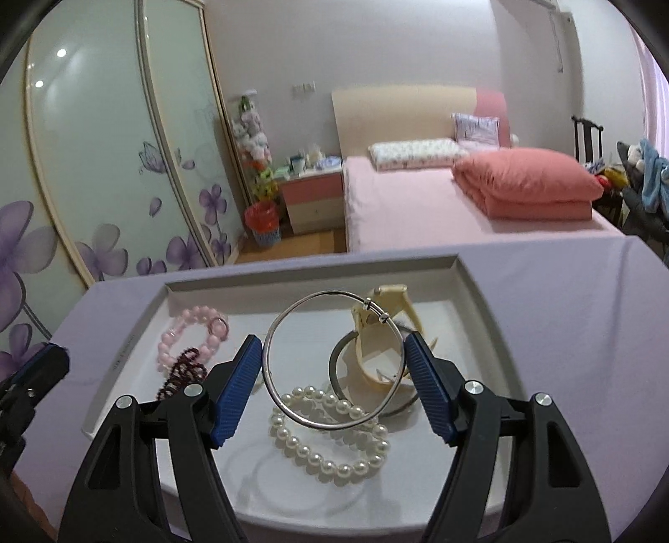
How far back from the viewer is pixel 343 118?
1724 millimetres

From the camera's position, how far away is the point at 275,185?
6.247 feet

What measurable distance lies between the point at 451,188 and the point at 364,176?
0.553 m

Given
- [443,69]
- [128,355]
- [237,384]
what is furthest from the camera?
[443,69]

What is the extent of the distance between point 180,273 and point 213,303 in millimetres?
147

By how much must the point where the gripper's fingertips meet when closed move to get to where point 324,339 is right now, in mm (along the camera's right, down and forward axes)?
(-9, 20, 81)

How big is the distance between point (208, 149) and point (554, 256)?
1963 millimetres

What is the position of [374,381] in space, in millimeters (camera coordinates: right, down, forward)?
(25, 70, 152)

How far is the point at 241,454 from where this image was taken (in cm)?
13.5

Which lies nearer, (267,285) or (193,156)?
(267,285)

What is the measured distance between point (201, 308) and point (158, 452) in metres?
0.159

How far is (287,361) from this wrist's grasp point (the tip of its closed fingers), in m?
0.086

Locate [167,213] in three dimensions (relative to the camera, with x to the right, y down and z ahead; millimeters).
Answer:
(-906, -314, 1169)

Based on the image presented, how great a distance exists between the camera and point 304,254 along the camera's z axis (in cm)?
177.0

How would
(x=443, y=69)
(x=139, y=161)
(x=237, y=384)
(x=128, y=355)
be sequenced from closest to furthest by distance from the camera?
(x=237, y=384) → (x=128, y=355) → (x=139, y=161) → (x=443, y=69)

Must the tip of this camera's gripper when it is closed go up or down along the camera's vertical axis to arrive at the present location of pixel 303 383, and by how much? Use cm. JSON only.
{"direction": "down", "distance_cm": 4.7}

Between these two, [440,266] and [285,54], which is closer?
[440,266]

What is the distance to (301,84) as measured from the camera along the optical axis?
1.617 metres

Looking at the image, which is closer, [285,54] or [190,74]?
[190,74]

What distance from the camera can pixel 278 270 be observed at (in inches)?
9.81

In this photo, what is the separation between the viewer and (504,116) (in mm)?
1526

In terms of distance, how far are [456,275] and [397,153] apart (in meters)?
1.562

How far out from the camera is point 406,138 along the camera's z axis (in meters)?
1.763

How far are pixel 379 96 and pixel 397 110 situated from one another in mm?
176

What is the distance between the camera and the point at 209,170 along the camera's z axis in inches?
61.87

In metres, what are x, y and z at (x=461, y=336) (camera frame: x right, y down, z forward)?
(0.103, 0.052, 0.185)

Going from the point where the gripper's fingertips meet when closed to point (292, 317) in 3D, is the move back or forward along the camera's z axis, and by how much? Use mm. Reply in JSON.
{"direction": "forward", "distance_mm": 108}
